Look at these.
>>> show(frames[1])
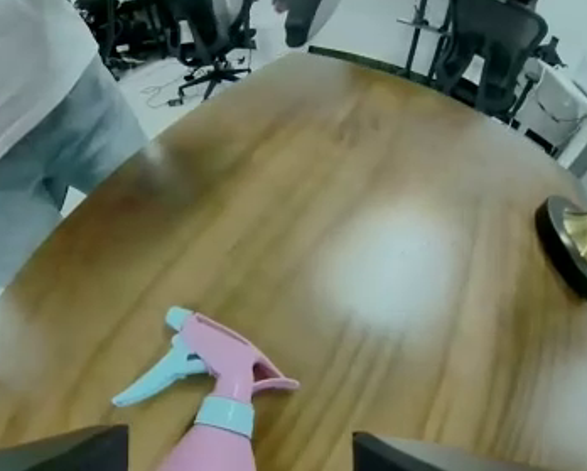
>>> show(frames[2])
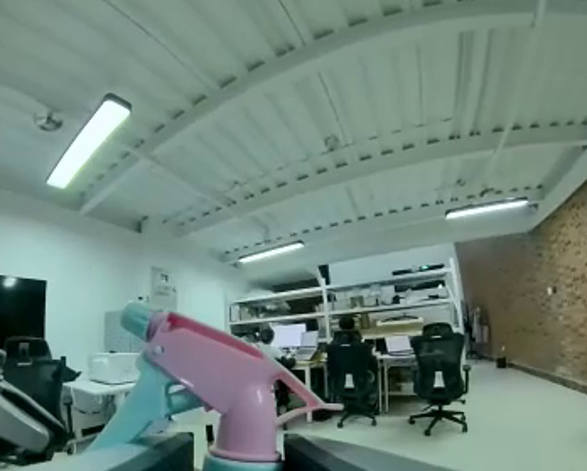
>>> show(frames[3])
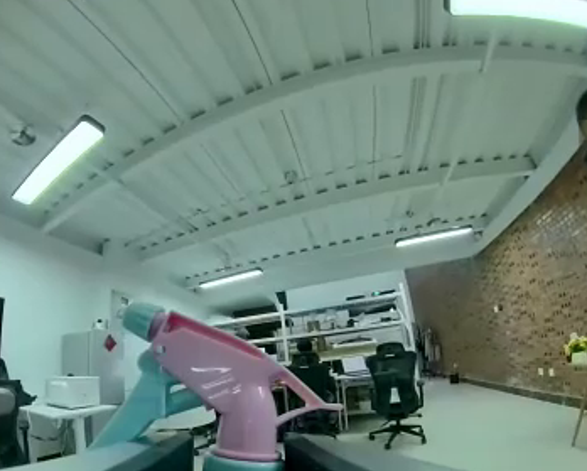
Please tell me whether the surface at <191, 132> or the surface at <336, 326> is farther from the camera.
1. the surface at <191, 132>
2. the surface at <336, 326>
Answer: 2.
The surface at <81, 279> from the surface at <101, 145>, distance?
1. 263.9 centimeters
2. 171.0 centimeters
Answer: 2.
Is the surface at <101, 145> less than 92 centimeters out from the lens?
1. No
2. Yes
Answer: 1.
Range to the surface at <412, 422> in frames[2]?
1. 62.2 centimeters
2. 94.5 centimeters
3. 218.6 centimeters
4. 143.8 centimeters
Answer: 3.
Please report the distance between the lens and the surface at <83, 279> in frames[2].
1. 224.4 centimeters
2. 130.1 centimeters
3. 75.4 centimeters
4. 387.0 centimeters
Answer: 1.
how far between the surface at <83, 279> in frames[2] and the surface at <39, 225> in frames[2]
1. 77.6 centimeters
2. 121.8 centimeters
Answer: 1.
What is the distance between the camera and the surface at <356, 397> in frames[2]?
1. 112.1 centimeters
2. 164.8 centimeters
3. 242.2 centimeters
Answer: 3.
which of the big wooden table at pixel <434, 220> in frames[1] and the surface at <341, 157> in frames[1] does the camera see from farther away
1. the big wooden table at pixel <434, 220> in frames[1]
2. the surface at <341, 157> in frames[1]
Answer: 2.
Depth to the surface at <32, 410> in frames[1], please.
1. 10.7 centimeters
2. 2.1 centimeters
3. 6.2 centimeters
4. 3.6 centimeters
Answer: 1.
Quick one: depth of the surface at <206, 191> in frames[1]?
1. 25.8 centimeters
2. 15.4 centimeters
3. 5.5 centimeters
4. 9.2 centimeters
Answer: 1.
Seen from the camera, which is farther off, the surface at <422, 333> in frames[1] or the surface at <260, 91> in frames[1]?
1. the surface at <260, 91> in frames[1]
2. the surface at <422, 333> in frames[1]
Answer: 1.
